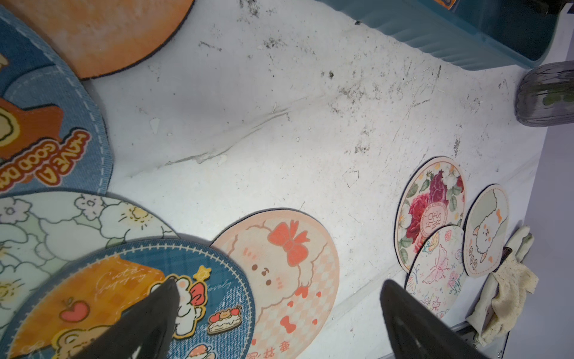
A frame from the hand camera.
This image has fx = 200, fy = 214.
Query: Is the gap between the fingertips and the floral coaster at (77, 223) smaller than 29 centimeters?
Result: yes
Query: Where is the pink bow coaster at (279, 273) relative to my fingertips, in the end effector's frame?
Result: 0.5 centimeters left, then 9.7 centimeters down, then 8.8 centimeters forward
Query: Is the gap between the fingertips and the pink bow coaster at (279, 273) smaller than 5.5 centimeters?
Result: no
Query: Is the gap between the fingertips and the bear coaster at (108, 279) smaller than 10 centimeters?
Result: no
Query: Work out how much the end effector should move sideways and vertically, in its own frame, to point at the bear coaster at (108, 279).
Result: 13.3 centimeters left, then 4.5 centimeters down
